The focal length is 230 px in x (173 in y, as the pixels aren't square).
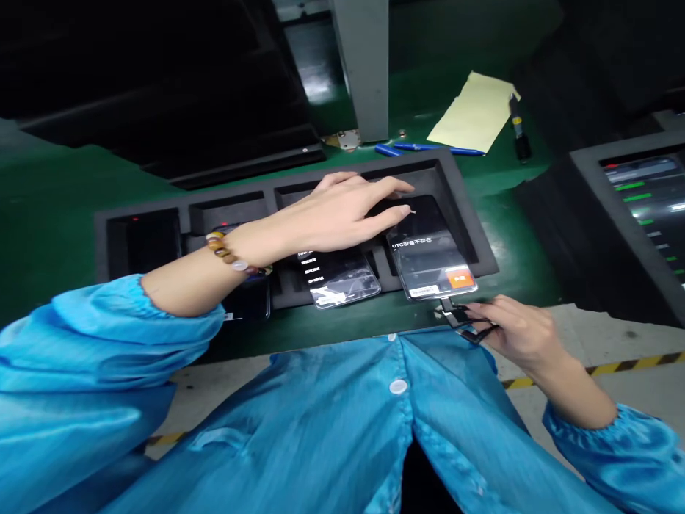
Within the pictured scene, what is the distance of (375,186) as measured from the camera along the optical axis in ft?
0.721

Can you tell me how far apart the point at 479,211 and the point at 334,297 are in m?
0.248

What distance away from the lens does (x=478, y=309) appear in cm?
20.2

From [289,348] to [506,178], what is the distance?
0.425 metres

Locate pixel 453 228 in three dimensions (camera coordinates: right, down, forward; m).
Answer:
(0.134, -0.045, 0.258)

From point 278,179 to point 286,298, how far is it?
20.7cm

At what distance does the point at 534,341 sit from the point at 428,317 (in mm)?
111

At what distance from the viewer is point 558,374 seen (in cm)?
20.9

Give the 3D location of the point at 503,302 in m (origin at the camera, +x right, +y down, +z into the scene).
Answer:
(0.160, 0.060, 0.206)

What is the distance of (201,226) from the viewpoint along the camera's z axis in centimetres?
34.6

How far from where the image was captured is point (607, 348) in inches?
33.81

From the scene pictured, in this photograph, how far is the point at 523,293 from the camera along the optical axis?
0.258 meters

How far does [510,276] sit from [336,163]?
0.316 m

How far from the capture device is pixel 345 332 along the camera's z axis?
0.293 metres

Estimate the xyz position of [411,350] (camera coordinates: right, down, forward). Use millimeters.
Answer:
(97, 175, 310)

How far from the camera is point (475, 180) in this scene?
0.988 feet

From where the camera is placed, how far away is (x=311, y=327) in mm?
307

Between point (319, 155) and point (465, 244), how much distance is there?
256mm
